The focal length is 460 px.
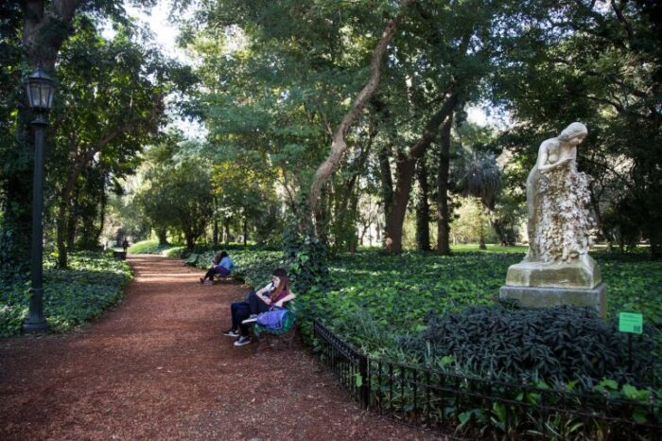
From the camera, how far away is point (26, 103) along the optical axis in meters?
10.9

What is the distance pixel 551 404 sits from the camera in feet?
10.9

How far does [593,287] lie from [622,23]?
44.0ft

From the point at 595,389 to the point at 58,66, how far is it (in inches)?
605

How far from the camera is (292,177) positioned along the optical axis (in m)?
16.9

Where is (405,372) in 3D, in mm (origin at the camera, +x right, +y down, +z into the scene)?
(659, 1347, 4066)

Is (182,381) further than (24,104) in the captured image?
No

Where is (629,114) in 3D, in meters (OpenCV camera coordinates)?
(10.05, -3.58, 15.44)

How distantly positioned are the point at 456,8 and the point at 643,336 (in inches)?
450

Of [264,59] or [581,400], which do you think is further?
[264,59]

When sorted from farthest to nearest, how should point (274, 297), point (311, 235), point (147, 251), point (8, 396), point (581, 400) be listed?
point (147, 251)
point (311, 235)
point (274, 297)
point (8, 396)
point (581, 400)

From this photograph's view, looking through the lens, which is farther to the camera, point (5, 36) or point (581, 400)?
point (5, 36)

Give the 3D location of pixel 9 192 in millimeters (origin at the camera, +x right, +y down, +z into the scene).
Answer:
(-8019, -697, 11445)

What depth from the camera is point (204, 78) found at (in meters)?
17.2

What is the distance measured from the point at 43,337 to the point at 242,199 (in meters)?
14.6

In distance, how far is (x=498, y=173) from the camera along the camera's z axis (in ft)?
105

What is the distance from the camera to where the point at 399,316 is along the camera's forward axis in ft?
20.4

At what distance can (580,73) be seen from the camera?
16703mm

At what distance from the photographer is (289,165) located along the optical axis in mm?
13984

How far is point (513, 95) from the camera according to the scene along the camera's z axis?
14.6 m

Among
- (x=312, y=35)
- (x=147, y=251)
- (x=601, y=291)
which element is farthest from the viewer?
(x=147, y=251)

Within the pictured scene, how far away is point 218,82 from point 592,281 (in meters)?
14.0

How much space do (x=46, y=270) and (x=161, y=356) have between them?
32.8 ft
